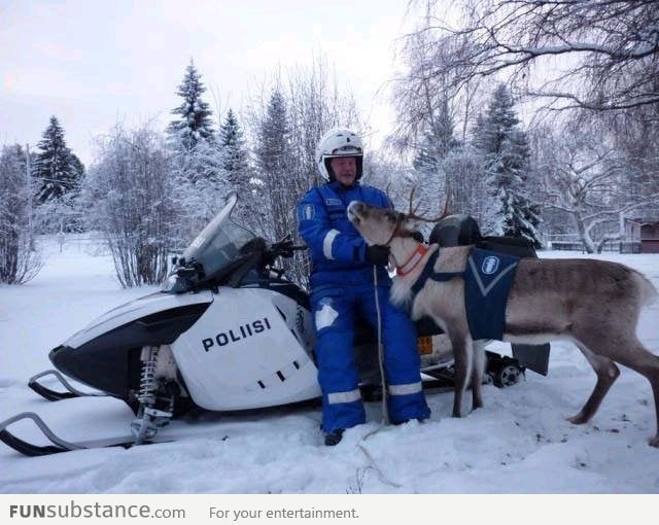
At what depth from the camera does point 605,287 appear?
2588 millimetres

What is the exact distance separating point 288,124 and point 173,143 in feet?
17.3

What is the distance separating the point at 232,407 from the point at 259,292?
2.20 feet

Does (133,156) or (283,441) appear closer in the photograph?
(283,441)

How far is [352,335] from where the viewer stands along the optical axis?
2965mm

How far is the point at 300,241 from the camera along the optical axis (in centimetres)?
623

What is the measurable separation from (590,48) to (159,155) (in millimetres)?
8279

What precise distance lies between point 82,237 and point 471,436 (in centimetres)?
1032

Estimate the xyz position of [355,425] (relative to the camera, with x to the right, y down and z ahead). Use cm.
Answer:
(14, 89, 271)

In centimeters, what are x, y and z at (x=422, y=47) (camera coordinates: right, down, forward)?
(119, -274, 635)

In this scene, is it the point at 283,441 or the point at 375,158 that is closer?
the point at 283,441

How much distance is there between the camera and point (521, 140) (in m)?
7.70

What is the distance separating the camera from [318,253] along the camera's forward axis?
126 inches

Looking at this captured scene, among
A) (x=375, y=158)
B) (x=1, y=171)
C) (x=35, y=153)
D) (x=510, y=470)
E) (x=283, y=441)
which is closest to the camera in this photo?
(x=510, y=470)

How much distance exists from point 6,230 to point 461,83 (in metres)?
8.57

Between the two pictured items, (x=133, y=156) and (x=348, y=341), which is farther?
(x=133, y=156)

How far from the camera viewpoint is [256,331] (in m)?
2.83

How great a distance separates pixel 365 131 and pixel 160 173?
210 inches

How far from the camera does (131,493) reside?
2.07 metres

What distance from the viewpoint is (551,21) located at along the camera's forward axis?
18.2 ft

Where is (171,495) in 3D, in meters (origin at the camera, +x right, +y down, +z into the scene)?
(-0.64, 0.94, 2.00)

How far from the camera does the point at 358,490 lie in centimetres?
207

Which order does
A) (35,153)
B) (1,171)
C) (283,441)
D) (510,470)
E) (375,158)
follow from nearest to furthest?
1. (510,470)
2. (283,441)
3. (35,153)
4. (375,158)
5. (1,171)
